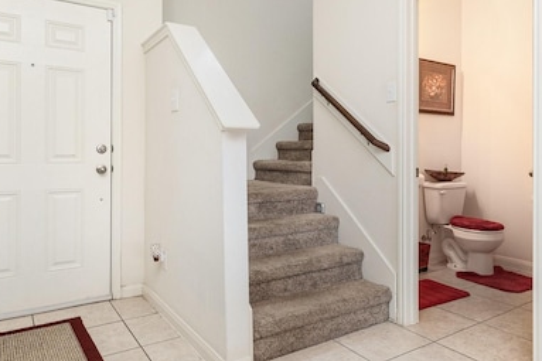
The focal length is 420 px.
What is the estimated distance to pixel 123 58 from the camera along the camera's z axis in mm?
3029

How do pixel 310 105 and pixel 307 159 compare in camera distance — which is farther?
pixel 310 105

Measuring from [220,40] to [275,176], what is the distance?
1340mm

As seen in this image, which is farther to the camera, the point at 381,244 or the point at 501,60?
the point at 501,60

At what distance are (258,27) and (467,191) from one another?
2.57 metres

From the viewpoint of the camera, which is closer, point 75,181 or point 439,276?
point 75,181

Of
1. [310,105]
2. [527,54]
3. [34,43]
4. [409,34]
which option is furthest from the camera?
[310,105]

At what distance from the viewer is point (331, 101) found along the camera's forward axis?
2.88 meters

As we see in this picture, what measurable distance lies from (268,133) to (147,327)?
6.97 feet

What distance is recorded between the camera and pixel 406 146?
7.82 ft

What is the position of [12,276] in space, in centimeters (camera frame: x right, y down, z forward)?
(-156, 59, 279)

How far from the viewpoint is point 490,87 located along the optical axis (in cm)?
370

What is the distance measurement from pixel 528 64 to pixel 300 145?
2.07m

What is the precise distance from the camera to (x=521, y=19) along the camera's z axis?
3400 mm

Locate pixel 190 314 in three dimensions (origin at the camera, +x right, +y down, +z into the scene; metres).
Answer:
(-0.42, 0.72, 2.34)

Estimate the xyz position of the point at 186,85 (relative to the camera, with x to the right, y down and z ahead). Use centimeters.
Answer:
(-44, -51, 232)

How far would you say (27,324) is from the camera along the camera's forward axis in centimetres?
268

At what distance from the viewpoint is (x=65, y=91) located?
2881mm

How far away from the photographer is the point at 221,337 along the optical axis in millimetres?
1976

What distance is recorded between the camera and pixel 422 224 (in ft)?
12.3

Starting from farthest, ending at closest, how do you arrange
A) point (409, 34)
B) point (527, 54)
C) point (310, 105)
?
point (310, 105), point (527, 54), point (409, 34)

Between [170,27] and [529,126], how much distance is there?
296cm

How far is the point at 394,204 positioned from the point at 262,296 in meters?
0.94
